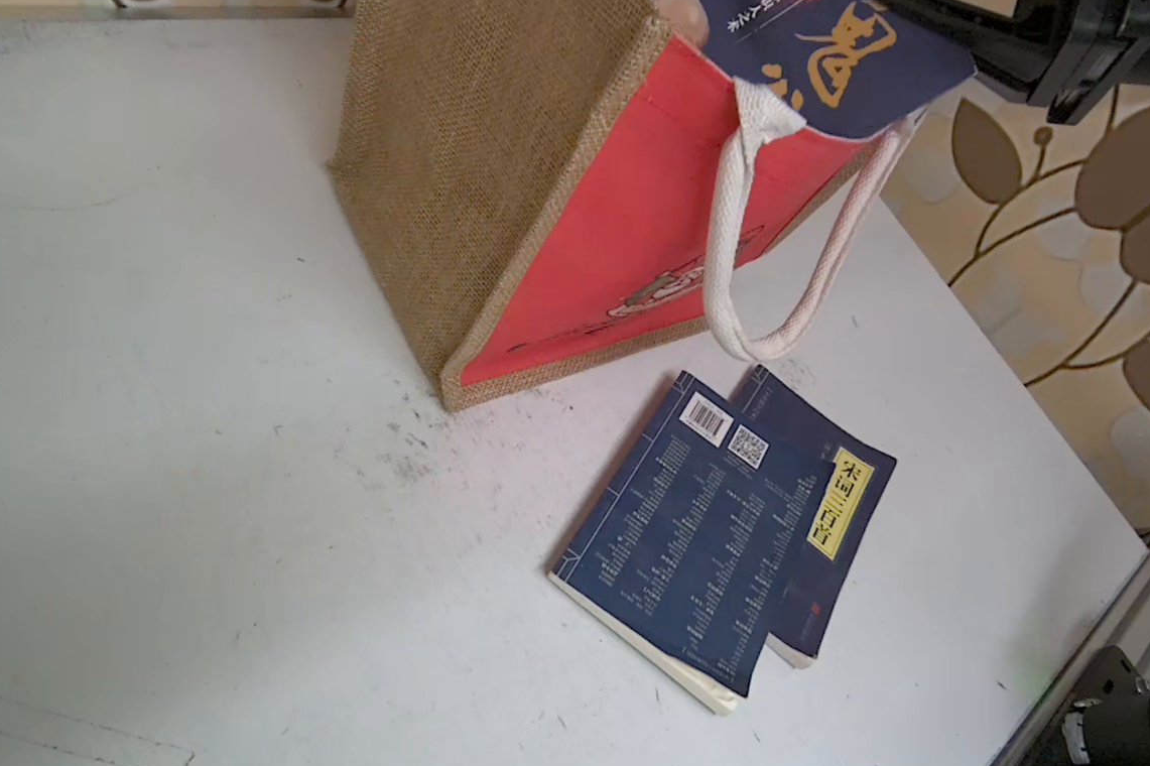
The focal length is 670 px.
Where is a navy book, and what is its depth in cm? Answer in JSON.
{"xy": [683, 542], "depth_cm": 42.2}
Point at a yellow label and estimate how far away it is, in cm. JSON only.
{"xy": [852, 471], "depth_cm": 50.9}
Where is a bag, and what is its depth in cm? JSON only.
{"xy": [562, 176], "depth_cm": 29.5}
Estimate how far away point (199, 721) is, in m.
0.305
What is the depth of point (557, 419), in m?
0.450
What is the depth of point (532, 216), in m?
0.318
